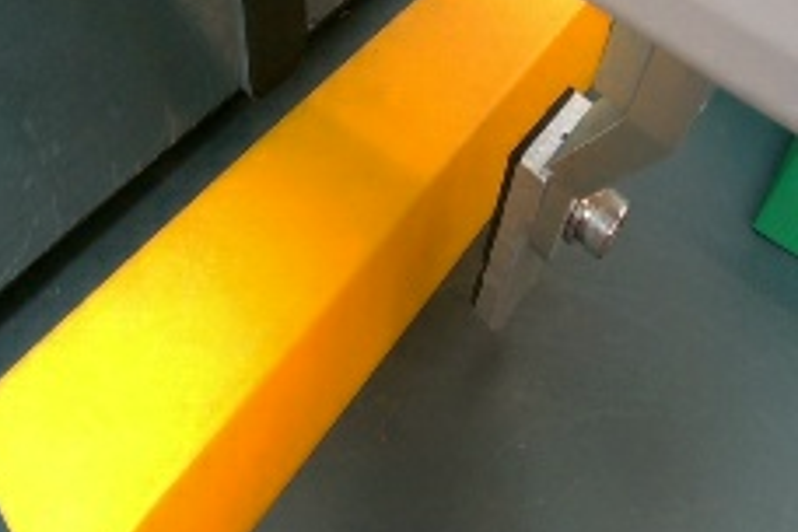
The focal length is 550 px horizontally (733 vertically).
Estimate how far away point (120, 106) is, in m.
0.163
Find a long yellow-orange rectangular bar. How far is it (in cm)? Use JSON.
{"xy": [131, 453], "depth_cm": 9.3}
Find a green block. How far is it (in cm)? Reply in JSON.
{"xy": [778, 218], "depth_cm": 15.1}
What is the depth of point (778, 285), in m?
0.148
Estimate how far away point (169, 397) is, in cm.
9.8
